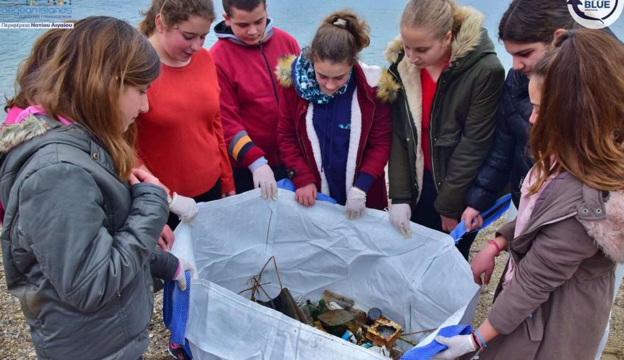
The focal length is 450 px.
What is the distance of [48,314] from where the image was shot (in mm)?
1007

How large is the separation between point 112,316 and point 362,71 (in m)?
1.14

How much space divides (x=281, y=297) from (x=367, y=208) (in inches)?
18.3

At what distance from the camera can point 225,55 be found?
6.45 feet

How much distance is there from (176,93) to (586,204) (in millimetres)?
1307

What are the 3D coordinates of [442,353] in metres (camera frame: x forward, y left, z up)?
(1.13, -0.33, -0.44)

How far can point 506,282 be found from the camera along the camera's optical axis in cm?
130

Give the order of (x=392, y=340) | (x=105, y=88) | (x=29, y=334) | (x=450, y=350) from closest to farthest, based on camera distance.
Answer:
(x=105, y=88) < (x=450, y=350) < (x=392, y=340) < (x=29, y=334)

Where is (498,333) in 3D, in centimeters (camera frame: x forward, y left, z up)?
(115, -48, -39)

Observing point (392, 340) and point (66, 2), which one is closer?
point (392, 340)

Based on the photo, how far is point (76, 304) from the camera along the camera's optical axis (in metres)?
0.93

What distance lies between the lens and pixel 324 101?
5.48 ft

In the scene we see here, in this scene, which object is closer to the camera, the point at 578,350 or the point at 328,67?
the point at 578,350

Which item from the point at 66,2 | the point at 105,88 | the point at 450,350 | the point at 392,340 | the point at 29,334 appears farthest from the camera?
the point at 66,2

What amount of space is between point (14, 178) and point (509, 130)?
1416 mm

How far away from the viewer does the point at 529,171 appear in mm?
1231

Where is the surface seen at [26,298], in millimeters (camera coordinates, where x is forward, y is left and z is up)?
(996, 635, -263)

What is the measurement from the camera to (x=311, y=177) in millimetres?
1735

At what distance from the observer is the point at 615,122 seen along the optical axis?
980 millimetres

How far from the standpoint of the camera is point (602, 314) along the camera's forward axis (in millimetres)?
1133

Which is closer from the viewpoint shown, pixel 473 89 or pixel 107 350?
pixel 107 350

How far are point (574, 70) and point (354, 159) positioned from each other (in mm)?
882

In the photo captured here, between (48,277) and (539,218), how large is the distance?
108 centimetres
